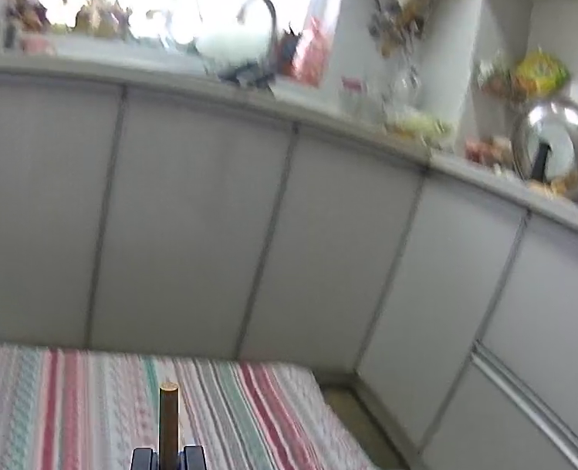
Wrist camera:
Depth reading at the spot at (526, 176) (centimetres)? No need to be exact. 136
Depth reading at the spot at (15, 207) (centimetres)? No need to be exact. 93
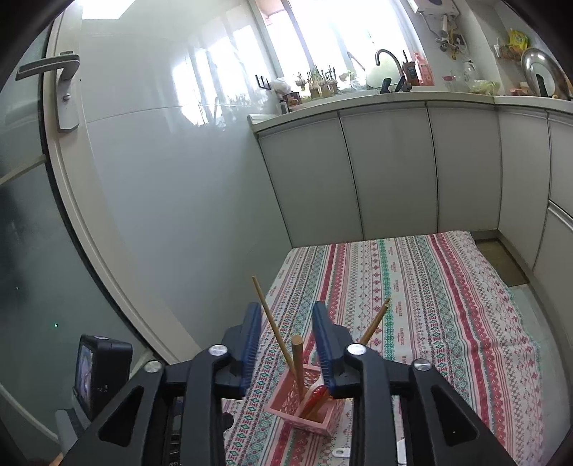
Depth reading at the spot at (352, 151) (centimetres)? No need to be exact. 88
Depth reading at the spot at (329, 379) (centimetres)? No need to be exact. 6
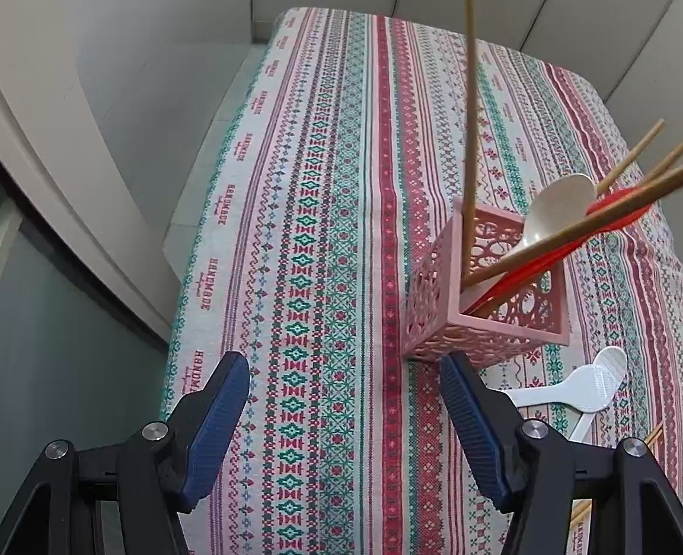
Depth reading at the spot at (567, 15) (centimetres)? No need to be exact. 70
Depth reading at the spot at (227, 53) (centimetres)? No need to be exact. 74
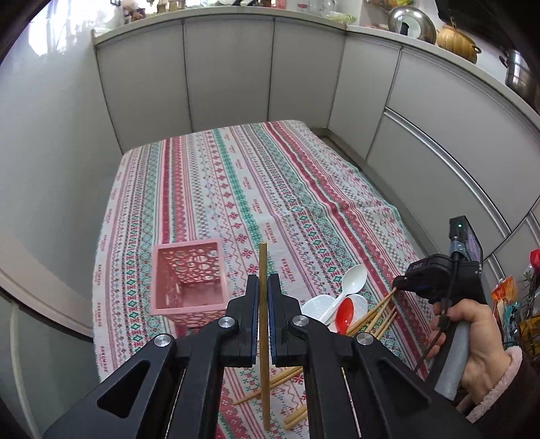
Depth reading at the spot at (305, 112) (centimetres)? No need to be exact. 105
Depth reading at the spot at (352, 203) (centimetres)? No need to be exact. 40
